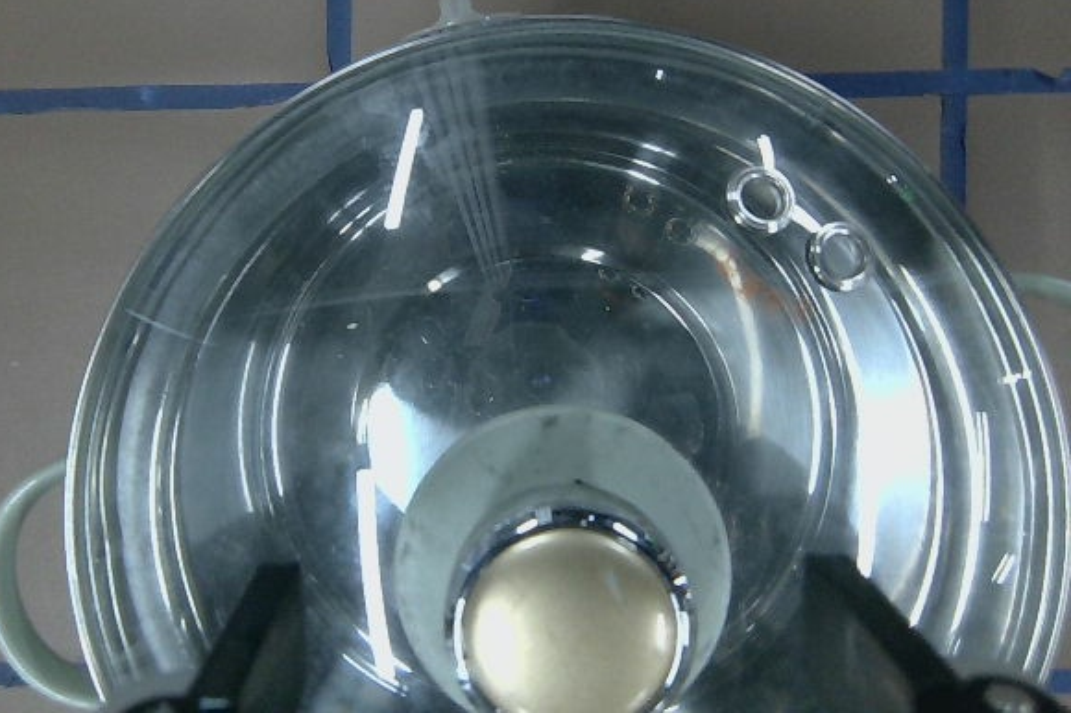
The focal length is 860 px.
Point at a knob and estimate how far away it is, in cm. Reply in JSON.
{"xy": [569, 612], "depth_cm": 14.9}
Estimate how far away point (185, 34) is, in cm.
34.6
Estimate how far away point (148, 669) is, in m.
0.217
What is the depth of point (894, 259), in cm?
21.2
